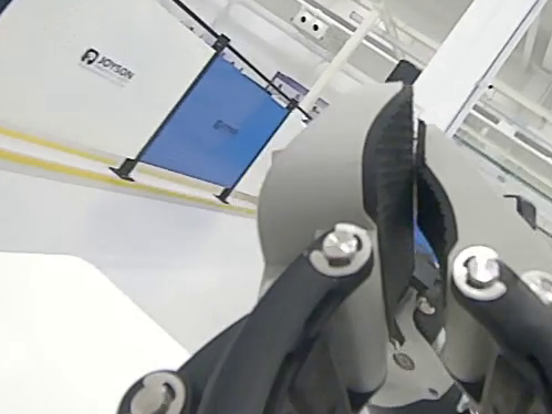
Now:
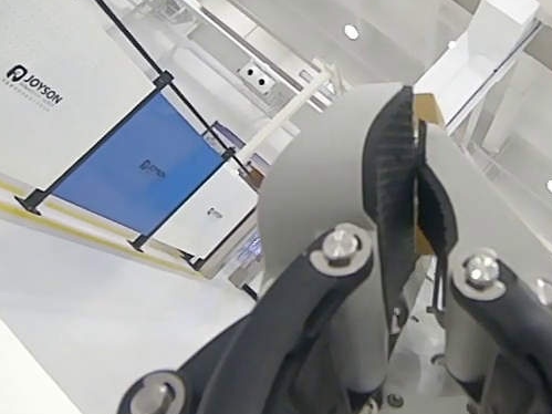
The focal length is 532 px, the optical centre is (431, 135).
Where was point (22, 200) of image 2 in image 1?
[116, 170]
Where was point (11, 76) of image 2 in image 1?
[86, 60]
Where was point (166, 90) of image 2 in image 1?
[225, 52]
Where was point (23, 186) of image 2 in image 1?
[115, 157]
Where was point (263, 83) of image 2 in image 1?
[317, 28]
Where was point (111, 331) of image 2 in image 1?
[214, 273]
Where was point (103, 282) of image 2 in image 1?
[197, 235]
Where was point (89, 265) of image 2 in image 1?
[186, 217]
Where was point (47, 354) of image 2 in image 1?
[161, 299]
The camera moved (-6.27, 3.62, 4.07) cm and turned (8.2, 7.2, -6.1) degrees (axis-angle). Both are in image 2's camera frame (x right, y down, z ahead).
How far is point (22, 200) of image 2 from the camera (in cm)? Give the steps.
Match in image 1: (116, 170)
Lens distortion: too large to triangulate
Depth by eye ≈ 297.3 cm
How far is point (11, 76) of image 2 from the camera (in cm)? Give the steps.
Match in image 1: (86, 60)
Lens distortion: too large to triangulate
Depth by eye ≈ 243.3 cm
